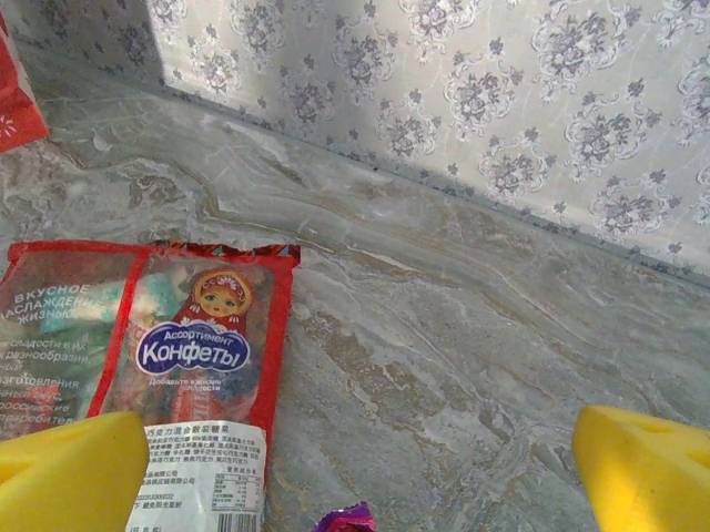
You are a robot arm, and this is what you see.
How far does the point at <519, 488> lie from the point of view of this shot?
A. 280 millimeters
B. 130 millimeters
A
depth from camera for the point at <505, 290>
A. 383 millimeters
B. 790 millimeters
A
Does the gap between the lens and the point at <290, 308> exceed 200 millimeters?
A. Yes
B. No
A
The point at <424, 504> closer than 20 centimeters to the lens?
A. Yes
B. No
B
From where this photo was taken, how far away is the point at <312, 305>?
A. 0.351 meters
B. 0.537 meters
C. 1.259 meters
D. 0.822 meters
A
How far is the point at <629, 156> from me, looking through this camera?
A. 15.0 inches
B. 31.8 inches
A
